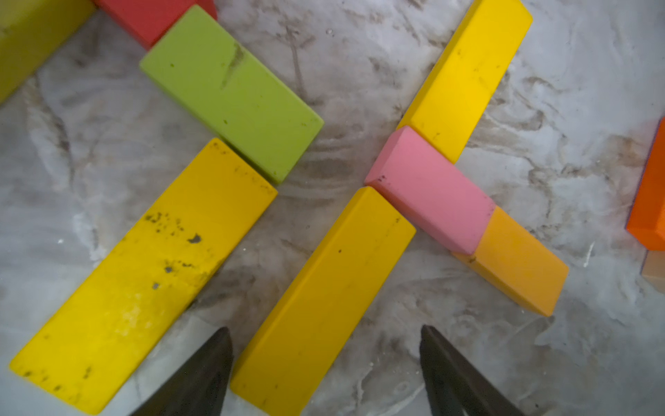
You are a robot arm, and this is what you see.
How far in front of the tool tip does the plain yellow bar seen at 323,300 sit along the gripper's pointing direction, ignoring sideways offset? 0.005 m.
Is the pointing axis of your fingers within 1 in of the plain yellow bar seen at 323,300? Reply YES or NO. YES.
